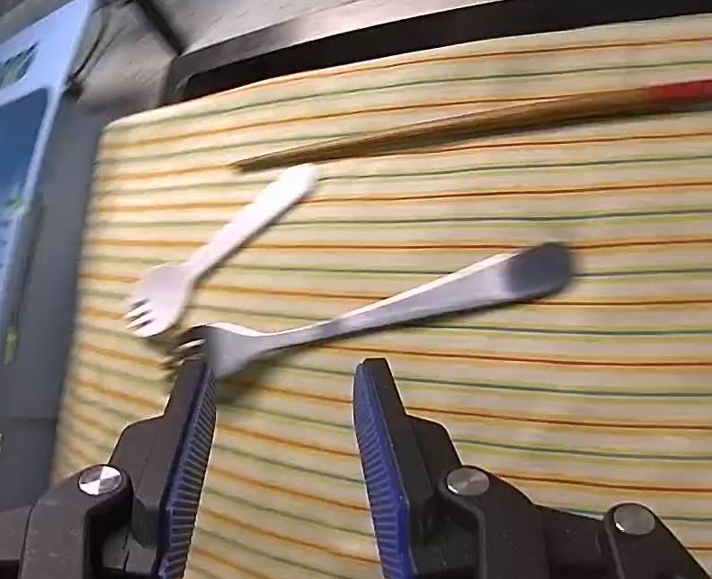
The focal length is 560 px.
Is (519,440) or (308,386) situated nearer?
(519,440)

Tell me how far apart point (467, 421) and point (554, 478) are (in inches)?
1.36

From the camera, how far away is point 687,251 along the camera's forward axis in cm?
15.2

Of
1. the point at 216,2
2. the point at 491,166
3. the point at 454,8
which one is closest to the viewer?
the point at 491,166

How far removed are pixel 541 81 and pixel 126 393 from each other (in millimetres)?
224

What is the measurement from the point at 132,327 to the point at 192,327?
0.165 feet

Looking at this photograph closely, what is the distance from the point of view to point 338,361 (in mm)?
203

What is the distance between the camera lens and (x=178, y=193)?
260 mm

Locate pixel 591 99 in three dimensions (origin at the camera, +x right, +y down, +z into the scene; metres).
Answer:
(0.082, -0.062, 0.172)

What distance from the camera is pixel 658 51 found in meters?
0.164

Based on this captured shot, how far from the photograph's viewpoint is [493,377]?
175mm

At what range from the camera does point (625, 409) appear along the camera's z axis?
0.153 metres

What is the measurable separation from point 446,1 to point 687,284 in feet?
0.604

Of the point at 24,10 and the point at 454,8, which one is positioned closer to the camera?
the point at 454,8

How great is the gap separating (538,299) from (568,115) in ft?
0.211

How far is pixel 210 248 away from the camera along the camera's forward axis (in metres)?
0.239

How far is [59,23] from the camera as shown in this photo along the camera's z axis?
0.912ft

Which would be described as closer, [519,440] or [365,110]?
[519,440]

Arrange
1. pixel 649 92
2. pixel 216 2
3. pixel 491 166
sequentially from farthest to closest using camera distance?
1. pixel 216 2
2. pixel 491 166
3. pixel 649 92

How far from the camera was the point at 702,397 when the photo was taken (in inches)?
5.58

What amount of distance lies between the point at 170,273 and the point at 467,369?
0.467ft

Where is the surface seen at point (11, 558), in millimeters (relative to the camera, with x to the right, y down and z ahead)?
(-46, 39, 61)

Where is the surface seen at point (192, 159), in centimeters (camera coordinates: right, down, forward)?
(-8.0, -6.3, 26.0)
